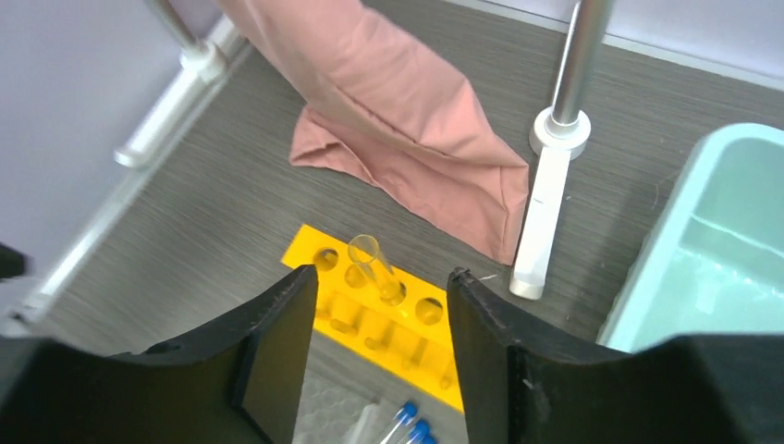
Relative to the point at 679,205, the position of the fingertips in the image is lower.
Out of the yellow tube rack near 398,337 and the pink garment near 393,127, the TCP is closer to the pink garment.
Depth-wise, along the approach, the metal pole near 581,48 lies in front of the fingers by 8.9 inches.
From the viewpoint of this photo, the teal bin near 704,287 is 14.1 inches away.
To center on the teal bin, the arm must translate right.
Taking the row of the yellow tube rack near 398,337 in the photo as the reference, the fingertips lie above it.
